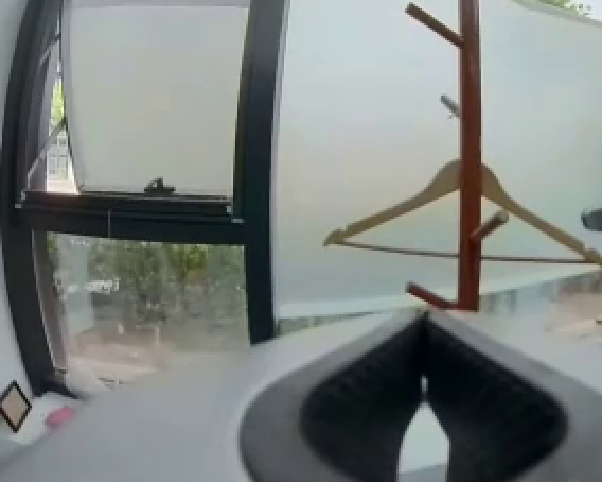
From where the picture was taken, the stand near 465,98 is about 14.3in away.
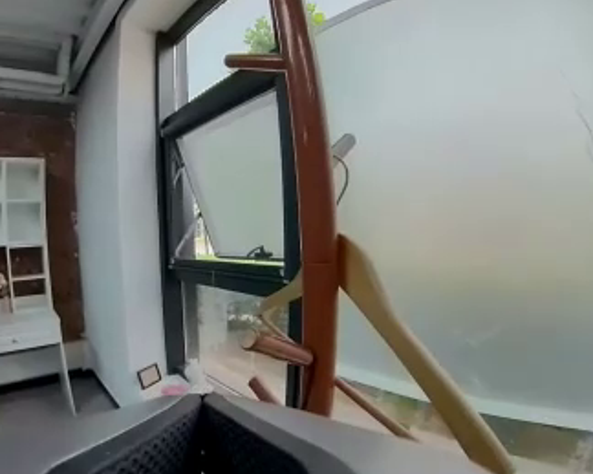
From where the picture was taken, the pole near 312,202 is about 9.9in away.
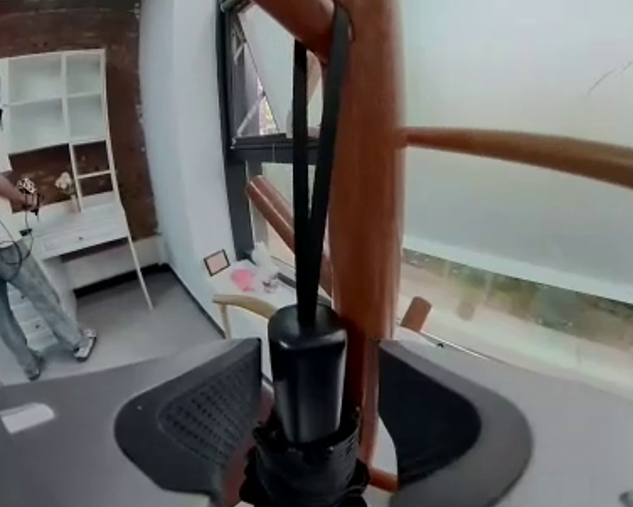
From where the picture was taken, the coat stand near 351,113 is about 3.1in away.
